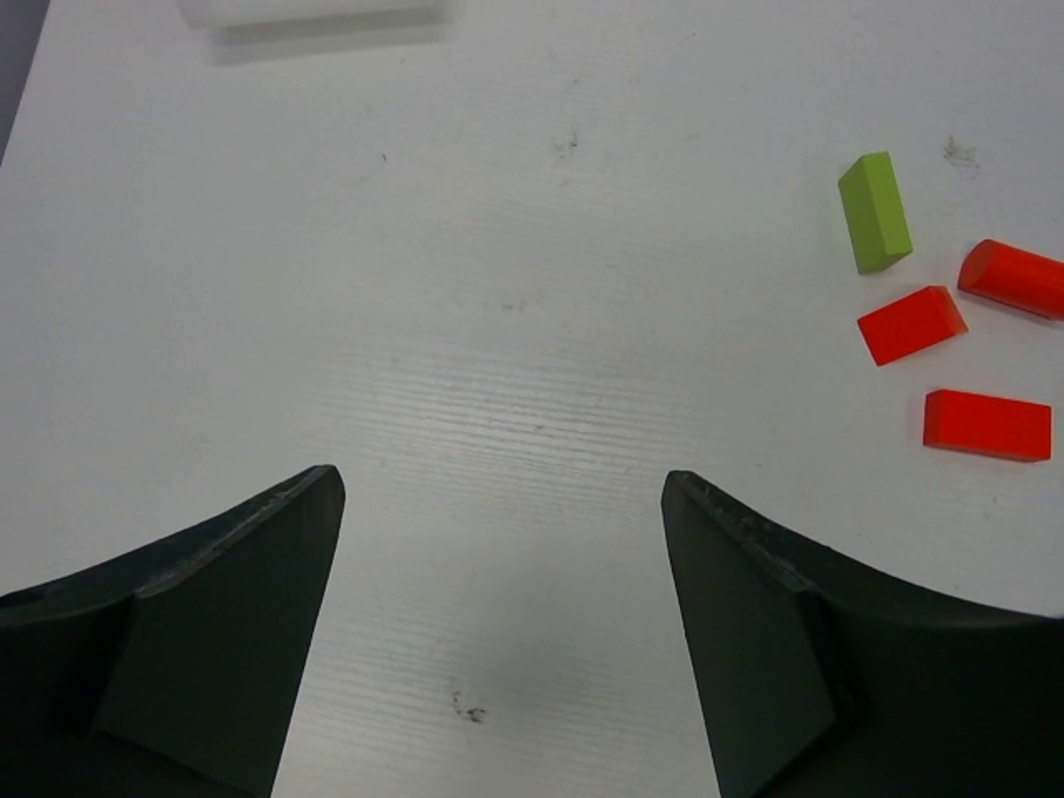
- Would it be wrong to say the cylinder at (1018, 278) is in the left half of the picture?
= yes
- Would the NumPy slice img[:, img.shape[1] // 2:] include the cylinder at (1018, 278)?
= yes
